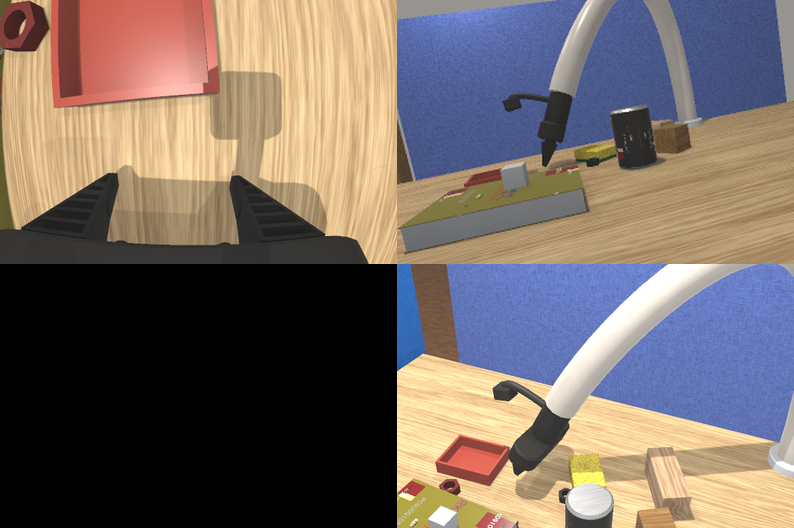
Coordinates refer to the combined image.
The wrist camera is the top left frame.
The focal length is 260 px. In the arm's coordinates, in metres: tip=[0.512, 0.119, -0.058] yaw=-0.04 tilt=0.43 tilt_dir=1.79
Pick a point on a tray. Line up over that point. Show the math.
Tray: pixel (131, 28)
Where the gripper would land: (177, 173)
Gap right in the picture ≈ -0.029 m
Gap up in the picture ≈ 0.086 m
Picture right, in the arm's axes = (cos(yaw), sin(yaw)) = (cos(-0.04), sin(-0.04)) = (0.999, -0.040)
Picture up, in the arm's axes = (-sin(yaw), cos(yaw)) = (0.040, 0.999)
Move = gap right × picture right + gap up × picture up = -0.029 × (0.999, -0.040) + 0.086 × (0.040, 0.999) = (-0.026, 0.087) m
Target = tip + move = (0.512, 0.119) + (-0.026, 0.087) = (0.486, 0.206) m
Length of the move = √((-0.026)² + 0.087²) = 0.091 m
Lined up before moving (within 0.02 m)? 0.091 ≥ 0.02, so no
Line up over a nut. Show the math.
Nut: pixel (14, 23)
Where the gripper would land: (177, 173)
Gap right in the picture ≈ -0.118 m
Gap up in the picture ≈ 0.098 m
Picture right, in the arm's axes = (cos(yaw), sin(yaw)) = (cos(-0.04), sin(-0.04)) = (0.999, -0.040)
Picture up, in the arm's axes = (-sin(yaw), cos(yaw)) = (0.040, 0.999)
Move = gap right × picture right + gap up × picture up = -0.118 × (0.999, -0.040) + 0.098 × (0.040, 0.999) = (-0.114, 0.103) m
Target = tip + move = (0.512, 0.119) + (-0.114, 0.103) = (0.398, 0.222) m
Length of the move = √((-0.114)² + 0.103²) = 0.154 m
Lined up before moving (within 0.02 m)? 0.154 ≥ 0.02, so no
